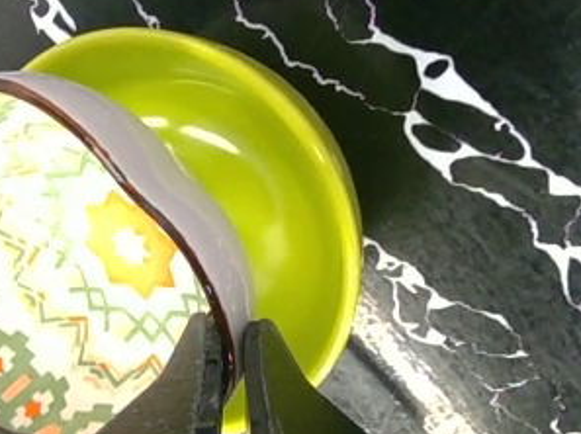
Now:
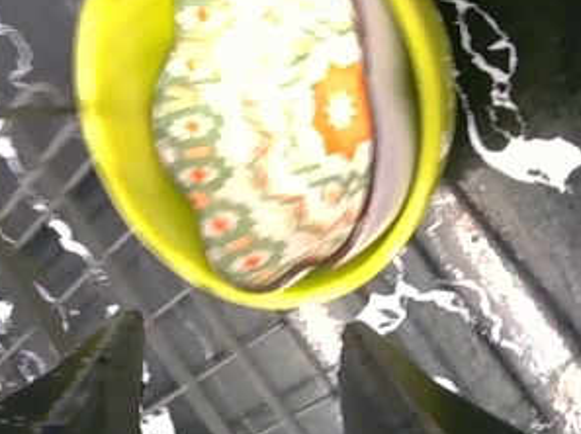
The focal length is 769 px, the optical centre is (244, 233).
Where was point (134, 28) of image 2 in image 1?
out of view
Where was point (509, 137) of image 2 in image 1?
hidden
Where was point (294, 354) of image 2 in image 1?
out of view
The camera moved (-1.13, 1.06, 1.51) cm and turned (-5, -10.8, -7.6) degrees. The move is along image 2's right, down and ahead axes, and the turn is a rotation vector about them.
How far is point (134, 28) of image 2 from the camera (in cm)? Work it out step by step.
Same point in image 1: out of view, so can't triangulate
Depth ≈ 22.3 cm
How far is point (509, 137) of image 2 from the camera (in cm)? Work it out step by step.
Same point in image 1: hidden, so can't triangulate
Depth ≈ 22.1 cm
